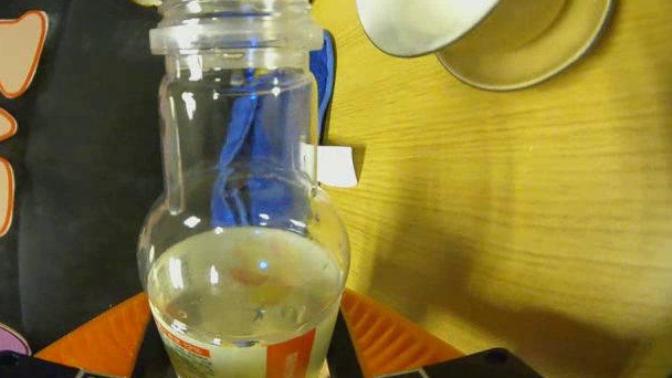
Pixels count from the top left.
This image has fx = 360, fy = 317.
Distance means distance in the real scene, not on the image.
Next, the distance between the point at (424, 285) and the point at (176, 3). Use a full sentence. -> The 3D distance between the point at (424, 285) and the point at (176, 3) comes to 157 mm.
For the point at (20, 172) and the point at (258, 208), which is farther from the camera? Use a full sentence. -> In terms of distance to the camera, between the point at (20, 172) and the point at (258, 208) the larger belongs to the point at (20, 172).
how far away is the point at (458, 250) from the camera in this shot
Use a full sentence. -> In this image, the depth of the point at (458, 250) is roughly 144 mm.
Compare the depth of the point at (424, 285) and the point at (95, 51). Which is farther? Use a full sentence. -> Between the point at (424, 285) and the point at (95, 51), the object deeper in the scene is the point at (95, 51).
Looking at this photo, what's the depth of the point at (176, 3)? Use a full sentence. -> The camera sees the point at (176, 3) at a depth of 66 mm.
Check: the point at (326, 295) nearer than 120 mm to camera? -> yep
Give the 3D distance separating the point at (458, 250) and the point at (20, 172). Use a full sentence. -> Measured point to point, the point at (458, 250) and the point at (20, 172) are 473 mm apart.
